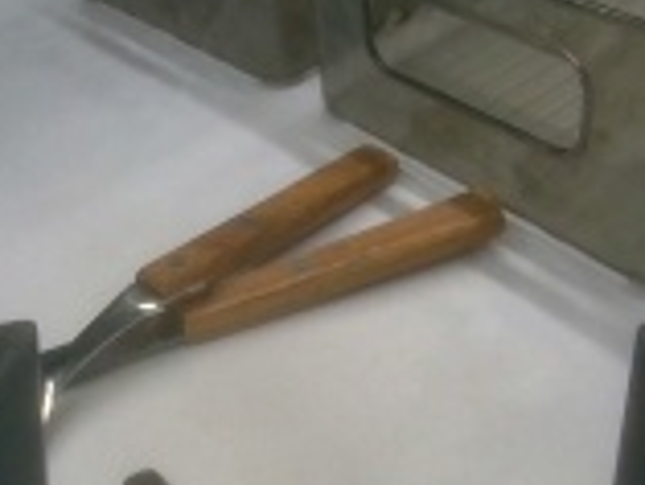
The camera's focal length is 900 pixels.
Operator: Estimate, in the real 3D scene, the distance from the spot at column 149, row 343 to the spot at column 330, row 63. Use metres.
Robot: About 0.126 m, straight-line.
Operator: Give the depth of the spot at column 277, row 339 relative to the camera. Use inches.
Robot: About 10.0 in.
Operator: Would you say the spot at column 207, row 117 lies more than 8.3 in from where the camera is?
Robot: Yes
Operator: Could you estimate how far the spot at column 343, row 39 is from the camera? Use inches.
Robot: About 12.0 in from the camera.
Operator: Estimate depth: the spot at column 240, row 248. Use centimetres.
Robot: About 26.0 cm from the camera.
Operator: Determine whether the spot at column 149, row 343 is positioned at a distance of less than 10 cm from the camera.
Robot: No
